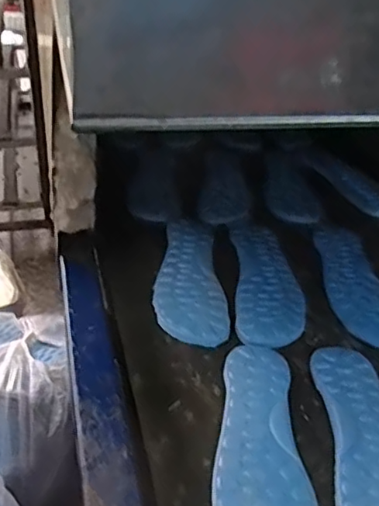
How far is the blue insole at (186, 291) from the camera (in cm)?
69.2
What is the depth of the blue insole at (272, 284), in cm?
69.9
